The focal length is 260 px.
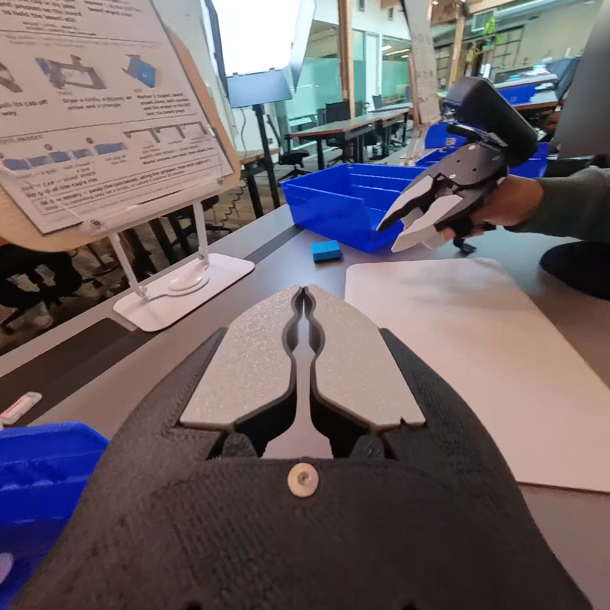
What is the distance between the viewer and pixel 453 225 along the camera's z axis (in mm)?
305

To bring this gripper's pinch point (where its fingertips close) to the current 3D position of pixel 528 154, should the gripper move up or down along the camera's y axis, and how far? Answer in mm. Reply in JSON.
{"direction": "up", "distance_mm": 156}

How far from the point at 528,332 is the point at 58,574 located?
372mm

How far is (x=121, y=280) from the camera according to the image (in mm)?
1989

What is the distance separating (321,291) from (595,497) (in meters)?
0.231

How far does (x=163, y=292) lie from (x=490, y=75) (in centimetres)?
684.7

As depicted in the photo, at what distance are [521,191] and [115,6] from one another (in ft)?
1.834

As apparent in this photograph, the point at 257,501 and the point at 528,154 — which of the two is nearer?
the point at 257,501

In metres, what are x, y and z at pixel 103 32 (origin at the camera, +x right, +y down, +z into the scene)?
(-0.250, -0.338, 0.318)

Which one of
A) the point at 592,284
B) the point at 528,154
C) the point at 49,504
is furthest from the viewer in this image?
the point at 592,284

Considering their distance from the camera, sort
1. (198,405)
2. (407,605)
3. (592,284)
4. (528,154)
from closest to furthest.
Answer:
(407,605) → (198,405) → (528,154) → (592,284)

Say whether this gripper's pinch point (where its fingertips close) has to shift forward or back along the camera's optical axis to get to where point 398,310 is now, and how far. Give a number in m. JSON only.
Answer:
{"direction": "forward", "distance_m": 0.197}

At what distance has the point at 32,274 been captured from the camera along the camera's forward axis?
1.707 metres

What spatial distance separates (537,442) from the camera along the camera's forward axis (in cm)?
19.6

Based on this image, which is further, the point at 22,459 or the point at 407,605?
the point at 22,459

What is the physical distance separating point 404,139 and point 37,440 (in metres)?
6.101

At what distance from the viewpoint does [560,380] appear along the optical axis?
0.233 m

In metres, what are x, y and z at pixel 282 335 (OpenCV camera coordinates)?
(-0.008, 0.011, 0.093)

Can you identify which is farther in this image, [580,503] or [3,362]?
[3,362]

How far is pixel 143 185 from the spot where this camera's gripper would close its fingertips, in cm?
33.7

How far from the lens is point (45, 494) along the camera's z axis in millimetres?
184

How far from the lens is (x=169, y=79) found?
375 mm

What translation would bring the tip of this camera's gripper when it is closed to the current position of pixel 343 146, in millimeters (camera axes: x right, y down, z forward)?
(559, -2264, 3529)

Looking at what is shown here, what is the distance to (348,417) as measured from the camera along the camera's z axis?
0.217 ft

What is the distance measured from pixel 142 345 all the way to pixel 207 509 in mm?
383

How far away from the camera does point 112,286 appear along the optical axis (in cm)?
200.6

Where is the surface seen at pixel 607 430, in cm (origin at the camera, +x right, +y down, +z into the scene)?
(23.1, 9.6, 19.6)
